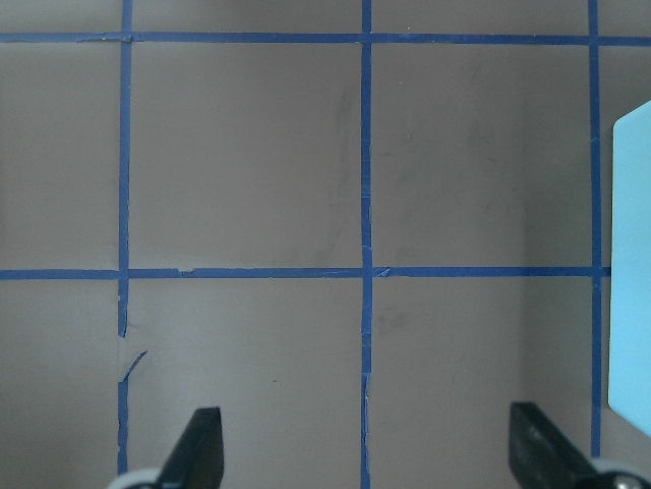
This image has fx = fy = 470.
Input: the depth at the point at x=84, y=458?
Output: 0.473 meters or so.
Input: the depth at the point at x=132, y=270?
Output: I'd estimate 0.475 meters.
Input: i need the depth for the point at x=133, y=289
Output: Approximately 0.475 meters.
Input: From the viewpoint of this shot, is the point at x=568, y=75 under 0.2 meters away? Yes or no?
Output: No
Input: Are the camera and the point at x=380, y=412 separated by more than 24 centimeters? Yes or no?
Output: Yes
